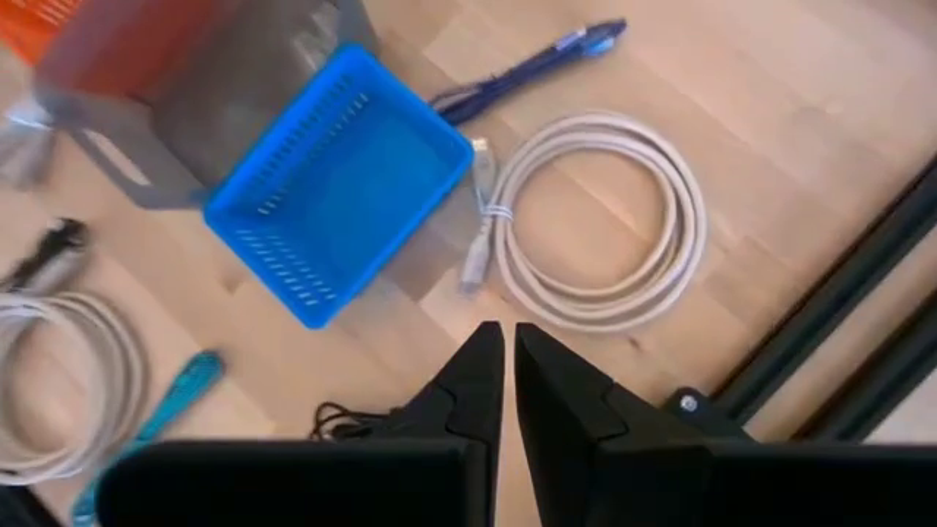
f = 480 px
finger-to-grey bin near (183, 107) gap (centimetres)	38.4
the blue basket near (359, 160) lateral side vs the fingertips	left
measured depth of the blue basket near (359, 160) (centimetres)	35.5
